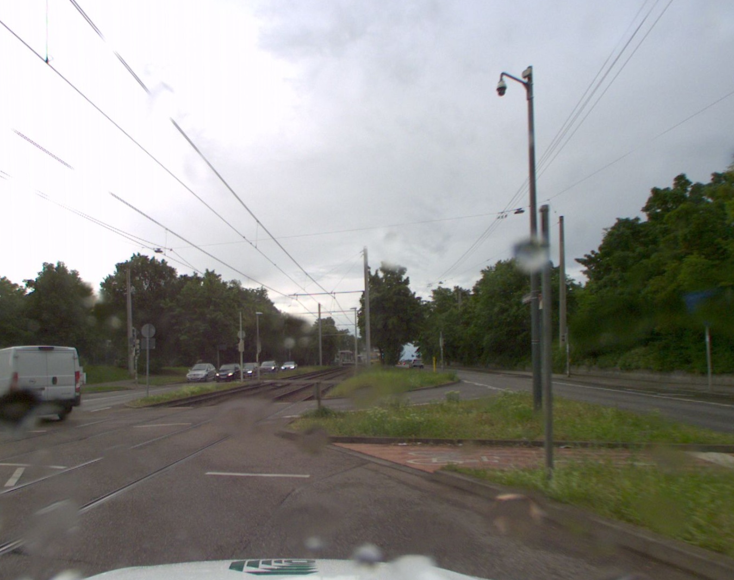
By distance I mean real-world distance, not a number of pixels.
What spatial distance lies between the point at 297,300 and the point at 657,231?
83.6 ft

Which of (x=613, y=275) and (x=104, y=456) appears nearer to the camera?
(x=104, y=456)

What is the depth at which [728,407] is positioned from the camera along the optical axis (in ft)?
54.2

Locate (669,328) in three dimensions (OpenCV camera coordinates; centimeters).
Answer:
(1303, 187, 2657)

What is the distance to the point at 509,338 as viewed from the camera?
54278 mm

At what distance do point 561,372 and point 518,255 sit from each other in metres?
16.3

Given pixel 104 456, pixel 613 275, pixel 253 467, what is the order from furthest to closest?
pixel 613 275 → pixel 104 456 → pixel 253 467

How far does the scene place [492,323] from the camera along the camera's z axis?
62278 millimetres

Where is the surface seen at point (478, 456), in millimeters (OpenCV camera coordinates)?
(1565, 2441, 7978)

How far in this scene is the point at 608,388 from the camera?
26.4 metres

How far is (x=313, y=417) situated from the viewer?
40.1 ft

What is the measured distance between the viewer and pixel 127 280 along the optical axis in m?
46.5

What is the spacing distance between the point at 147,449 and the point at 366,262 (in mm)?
37798

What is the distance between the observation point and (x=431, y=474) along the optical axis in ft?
21.4

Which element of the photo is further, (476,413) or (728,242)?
(728,242)

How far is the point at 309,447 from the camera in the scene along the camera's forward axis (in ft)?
29.4

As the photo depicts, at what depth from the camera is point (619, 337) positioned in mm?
35412

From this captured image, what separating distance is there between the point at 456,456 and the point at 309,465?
219 centimetres

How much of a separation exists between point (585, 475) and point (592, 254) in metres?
33.6

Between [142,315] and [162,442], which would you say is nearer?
[162,442]

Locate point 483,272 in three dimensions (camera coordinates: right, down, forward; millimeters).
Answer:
(12666, -1770, 66019)

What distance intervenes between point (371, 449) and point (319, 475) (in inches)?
73.2

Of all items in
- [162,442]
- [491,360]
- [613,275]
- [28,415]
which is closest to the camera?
[162,442]
